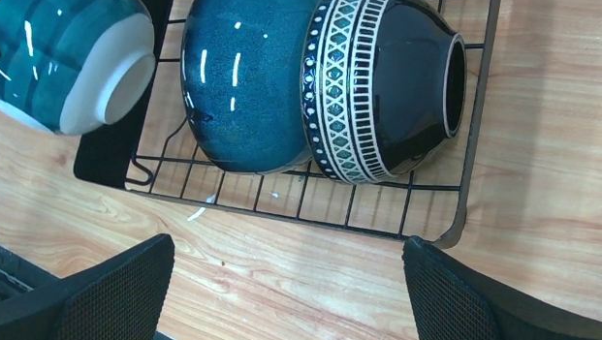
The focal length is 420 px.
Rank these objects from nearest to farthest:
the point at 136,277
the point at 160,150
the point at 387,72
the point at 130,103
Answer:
the point at 136,277
the point at 387,72
the point at 130,103
the point at 160,150

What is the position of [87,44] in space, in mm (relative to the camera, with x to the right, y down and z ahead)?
(-116, -68, 230)

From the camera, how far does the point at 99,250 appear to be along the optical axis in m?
0.400

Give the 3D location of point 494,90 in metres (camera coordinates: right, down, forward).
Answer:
(0.125, -0.051, 0.270)

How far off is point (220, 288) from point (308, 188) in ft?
0.353

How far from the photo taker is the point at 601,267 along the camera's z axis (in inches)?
8.77

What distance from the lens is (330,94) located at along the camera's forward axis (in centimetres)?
19.3

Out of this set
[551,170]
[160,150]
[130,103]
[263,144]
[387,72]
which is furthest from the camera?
[160,150]

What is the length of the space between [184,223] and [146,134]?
10.6 centimetres

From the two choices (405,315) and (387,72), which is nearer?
(387,72)

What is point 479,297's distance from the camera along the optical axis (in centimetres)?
8.6

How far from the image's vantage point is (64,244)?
42.5 centimetres

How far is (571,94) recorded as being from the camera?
25.0 cm

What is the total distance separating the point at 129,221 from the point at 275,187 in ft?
0.521

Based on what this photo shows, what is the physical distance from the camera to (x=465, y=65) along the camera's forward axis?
8.14 inches

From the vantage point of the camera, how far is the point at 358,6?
196 mm

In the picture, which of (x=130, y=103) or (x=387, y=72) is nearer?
(x=387, y=72)

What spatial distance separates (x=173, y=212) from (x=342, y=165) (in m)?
0.210

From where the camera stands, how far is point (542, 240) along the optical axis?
239 millimetres

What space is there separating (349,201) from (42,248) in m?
0.348

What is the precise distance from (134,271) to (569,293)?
229 mm

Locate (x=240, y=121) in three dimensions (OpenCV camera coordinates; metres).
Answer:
(-0.030, -0.024, 0.211)

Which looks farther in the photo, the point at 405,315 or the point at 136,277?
the point at 405,315
